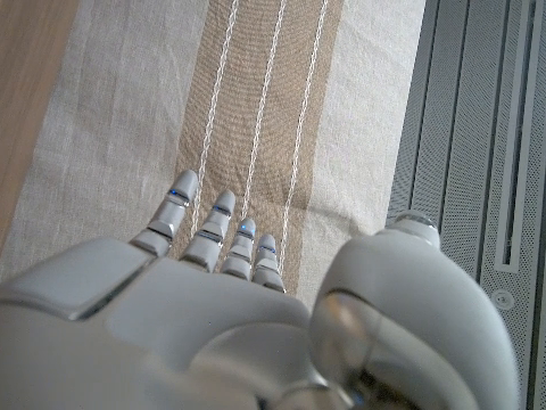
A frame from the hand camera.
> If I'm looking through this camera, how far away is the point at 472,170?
I'd estimate 122.9 cm.
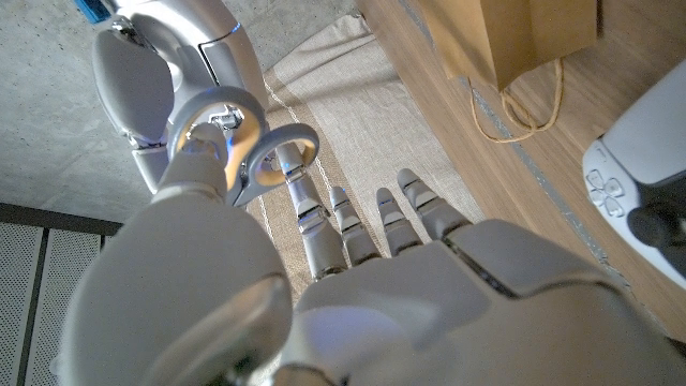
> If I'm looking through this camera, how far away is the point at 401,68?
I'd estimate 62.6 cm.
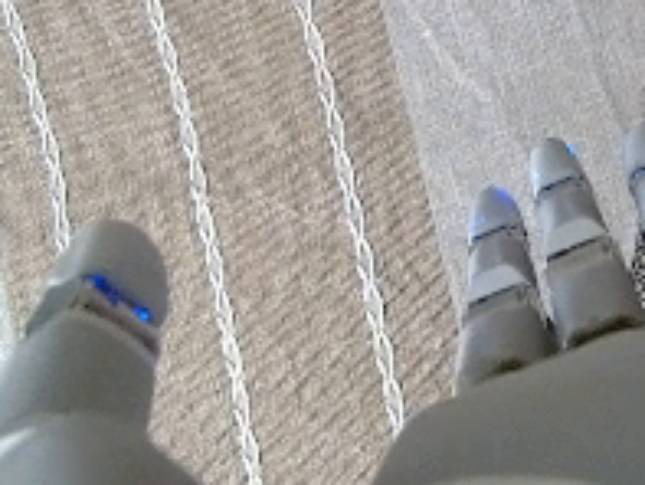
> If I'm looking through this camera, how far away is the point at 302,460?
I'd estimate 53.9 cm.
